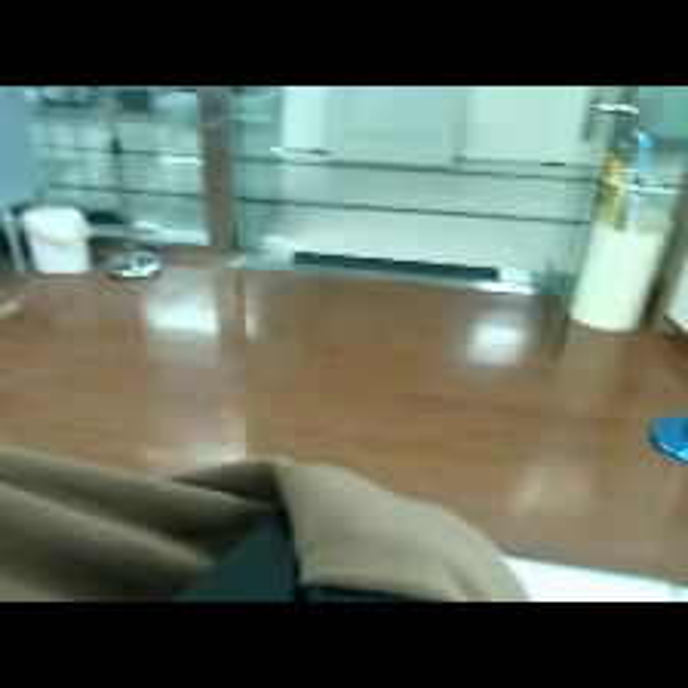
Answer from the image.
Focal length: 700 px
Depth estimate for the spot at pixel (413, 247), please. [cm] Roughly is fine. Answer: 255
